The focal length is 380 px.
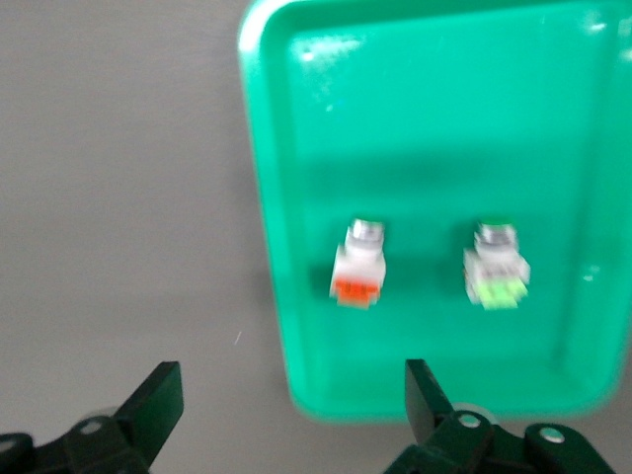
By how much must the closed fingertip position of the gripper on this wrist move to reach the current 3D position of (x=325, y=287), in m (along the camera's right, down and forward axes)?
(0.016, -0.024, 0.153)

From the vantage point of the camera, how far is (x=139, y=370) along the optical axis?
36.4 centimetres

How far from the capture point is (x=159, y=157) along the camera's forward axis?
0.287 m

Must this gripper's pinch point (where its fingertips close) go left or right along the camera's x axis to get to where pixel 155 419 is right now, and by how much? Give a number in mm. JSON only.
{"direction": "left", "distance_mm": 44}

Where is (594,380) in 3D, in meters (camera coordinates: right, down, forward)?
(0.223, 0.112, 0.306)

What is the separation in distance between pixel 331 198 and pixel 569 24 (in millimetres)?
189

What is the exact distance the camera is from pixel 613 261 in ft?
0.892

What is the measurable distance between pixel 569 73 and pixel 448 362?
0.241m

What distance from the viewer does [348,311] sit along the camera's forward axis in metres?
0.325

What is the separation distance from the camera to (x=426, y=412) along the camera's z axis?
12.0 cm

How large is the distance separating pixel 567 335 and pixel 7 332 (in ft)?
1.648

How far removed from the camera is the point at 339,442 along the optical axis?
1.253 ft

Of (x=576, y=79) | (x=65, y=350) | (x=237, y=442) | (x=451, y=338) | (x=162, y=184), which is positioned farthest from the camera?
(x=237, y=442)

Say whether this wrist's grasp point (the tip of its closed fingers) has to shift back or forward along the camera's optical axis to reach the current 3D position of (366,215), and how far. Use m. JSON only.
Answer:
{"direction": "forward", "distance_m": 0.130}

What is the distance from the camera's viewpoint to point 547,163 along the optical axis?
0.892 ft

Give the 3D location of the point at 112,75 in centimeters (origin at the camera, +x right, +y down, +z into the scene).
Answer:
(-14.6, -11.7, 26.8)

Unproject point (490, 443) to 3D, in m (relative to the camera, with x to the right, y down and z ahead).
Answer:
(0.044, 0.052, 0.097)

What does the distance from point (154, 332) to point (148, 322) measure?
0.011 metres

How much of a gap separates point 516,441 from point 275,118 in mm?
216

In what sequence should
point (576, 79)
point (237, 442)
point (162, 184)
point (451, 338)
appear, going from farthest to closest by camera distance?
point (237, 442) → point (451, 338) → point (162, 184) → point (576, 79)

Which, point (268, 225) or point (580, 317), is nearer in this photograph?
point (268, 225)

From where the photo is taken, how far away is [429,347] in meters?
0.334

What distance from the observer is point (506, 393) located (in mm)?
327

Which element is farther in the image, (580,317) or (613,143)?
(580,317)

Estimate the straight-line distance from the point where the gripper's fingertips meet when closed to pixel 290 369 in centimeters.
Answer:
16.1

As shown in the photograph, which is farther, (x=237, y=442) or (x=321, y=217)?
(x=237, y=442)
